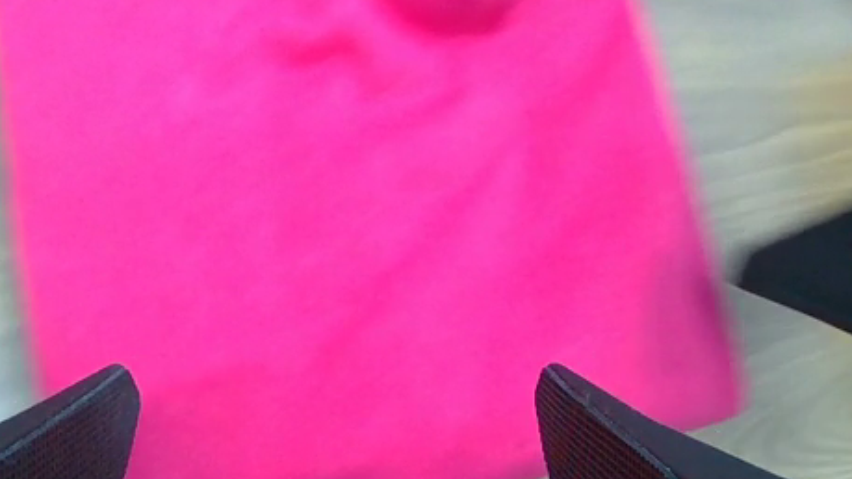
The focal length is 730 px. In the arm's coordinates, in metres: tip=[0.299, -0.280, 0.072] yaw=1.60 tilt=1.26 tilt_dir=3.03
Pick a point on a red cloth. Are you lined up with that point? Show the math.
Red cloth: at (348, 173)
Where the gripper would land if lowered straight down: (262, 425)
Error right in the image ≈ 0.021 m
Error up in the image ≈ 0.077 m
Image right, in the arm's axes = (cos(yaw), sin(yaw)) = (cos(1.60), sin(1.60)) = (-0.029, 1.000)
Image up, in the arm's axes = (-sin(yaw), cos(yaw)) = (-1.000, -0.029)
Move = error right × image right + error up × image up = 0.021 × (-0.029, 1.000) + 0.077 × (-1.000, -0.029) = (-0.078, 0.019) m
Target = tip + move = (0.299, -0.280) + (-0.078, 0.019) = (0.221, -0.261) m
Distance to move = √((-0.078)² + 0.019²) = 0.080 m
Lined up (within 0.02 m)? 0.080 ≥ 0.02, so no
